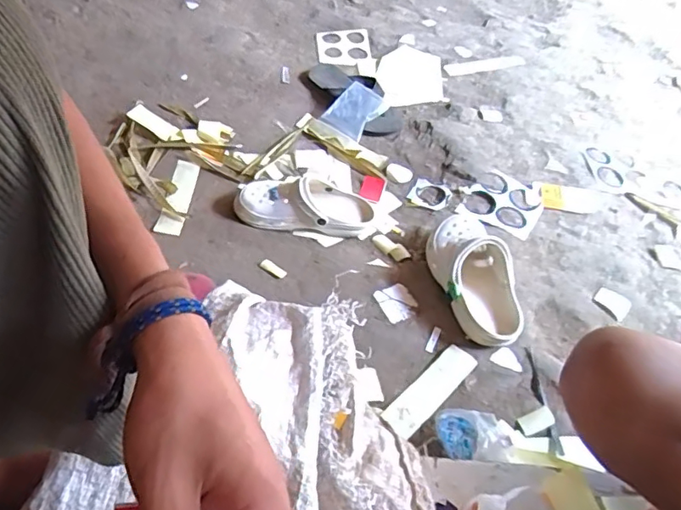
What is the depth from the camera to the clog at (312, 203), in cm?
96.6
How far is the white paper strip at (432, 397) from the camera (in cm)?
74.2
